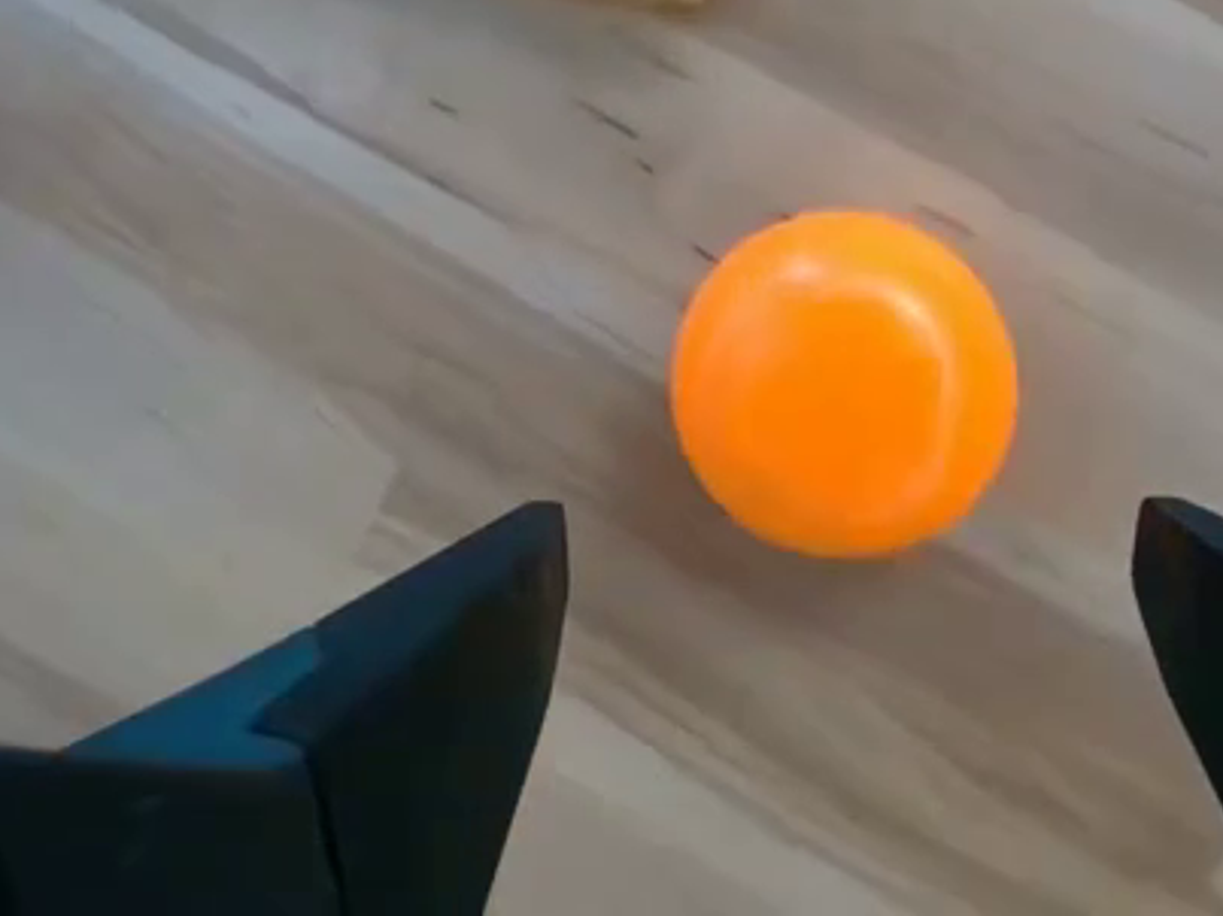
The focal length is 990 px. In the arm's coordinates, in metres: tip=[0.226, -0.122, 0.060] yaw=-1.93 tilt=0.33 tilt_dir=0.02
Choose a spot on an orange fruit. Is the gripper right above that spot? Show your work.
Orange fruit: at (845, 383)
Going straight down, the gripper lands at: (859, 491)
Error right in the picture ≈ -0.003 m
Error up in the picture ≈ 0.016 m
Picture right, in the arm's axes = (cos(yaw), sin(yaw)) = (cos(-1.93), sin(-1.93)) = (-0.352, -0.936)
Picture up, in the arm's axes = (-sin(yaw), cos(yaw)) = (0.936, -0.352)
Move = error right × picture right + error up × picture up = -0.003 × (-0.352, -0.936) + 0.016 × (0.936, -0.352) = (0.016, -0.003) m
Goal = tip + move = (0.226, -0.122) + (0.016, -0.003) = (0.242, -0.125) m
Distance to move = √(0.016² + (-0.003)²) = 0.016 m
Lined up (within 0.02 m)? 0.016 < 0.02, so yes
